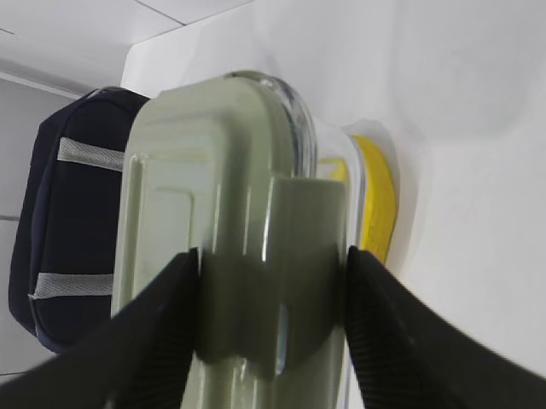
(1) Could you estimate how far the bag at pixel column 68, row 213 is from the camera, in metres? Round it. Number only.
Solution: 0.37
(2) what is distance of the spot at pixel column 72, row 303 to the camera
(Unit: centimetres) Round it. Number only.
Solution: 37
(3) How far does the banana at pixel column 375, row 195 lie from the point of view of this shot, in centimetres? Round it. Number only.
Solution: 34
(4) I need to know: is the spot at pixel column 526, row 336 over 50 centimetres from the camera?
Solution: no
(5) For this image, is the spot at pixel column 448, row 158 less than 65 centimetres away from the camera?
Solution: yes
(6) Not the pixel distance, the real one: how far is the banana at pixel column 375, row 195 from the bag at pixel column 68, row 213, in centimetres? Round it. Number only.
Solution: 27
